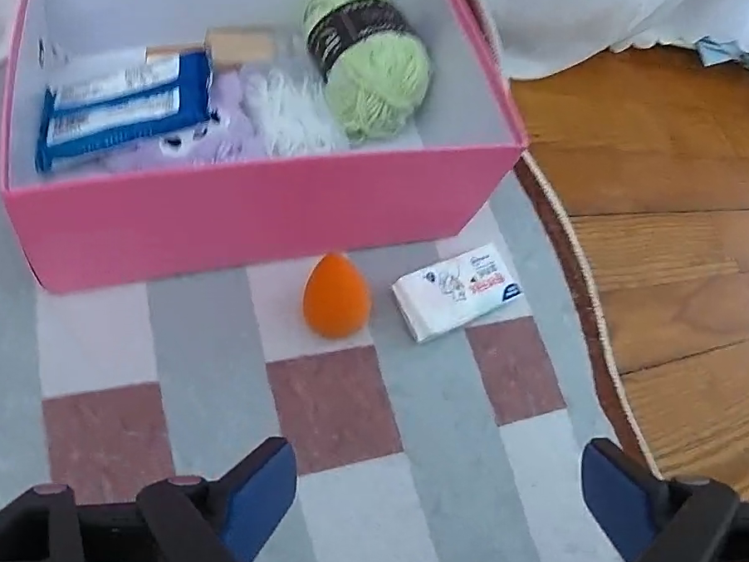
After rotating the image a quarter turn to the left, would the orange egg-shaped sponge sit above or below the white tissue pack?
Answer: below
If the image is turned a quarter turn counterclockwise, does the white tissue pack end up higher or lower than the orange egg-shaped sponge?
Answer: higher
Poking the purple plush so it moves toward the image's vertical centre line: left or right side?
Answer: left
